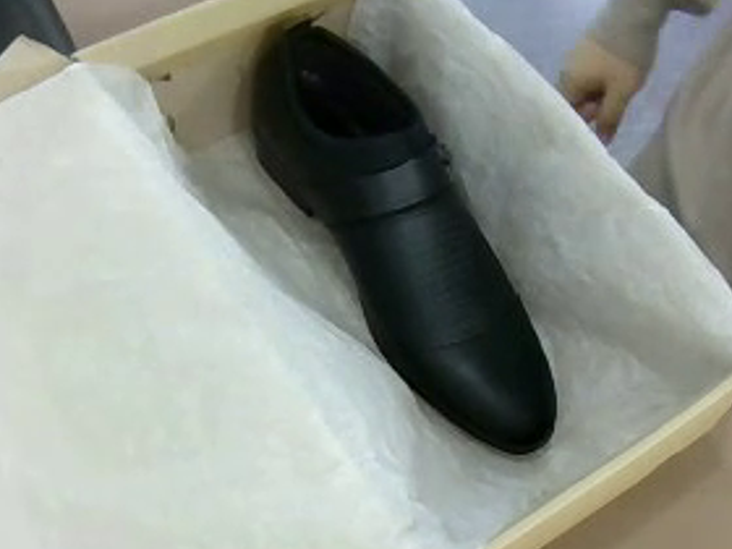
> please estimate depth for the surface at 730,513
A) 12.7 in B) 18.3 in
B
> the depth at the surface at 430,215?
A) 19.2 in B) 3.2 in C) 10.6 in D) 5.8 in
A
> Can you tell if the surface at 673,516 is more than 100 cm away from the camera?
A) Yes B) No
B
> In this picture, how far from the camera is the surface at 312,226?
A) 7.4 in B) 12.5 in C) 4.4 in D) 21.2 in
D
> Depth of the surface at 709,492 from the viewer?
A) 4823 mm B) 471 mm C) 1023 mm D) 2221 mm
B
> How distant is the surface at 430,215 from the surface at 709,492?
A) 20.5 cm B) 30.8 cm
A
